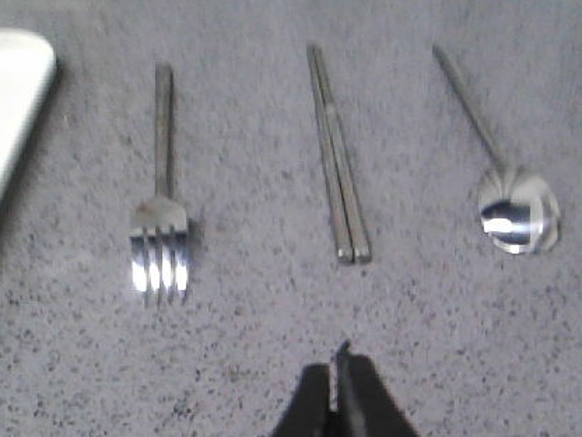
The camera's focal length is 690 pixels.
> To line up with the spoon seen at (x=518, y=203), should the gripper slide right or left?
right
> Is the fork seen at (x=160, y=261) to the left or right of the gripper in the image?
left
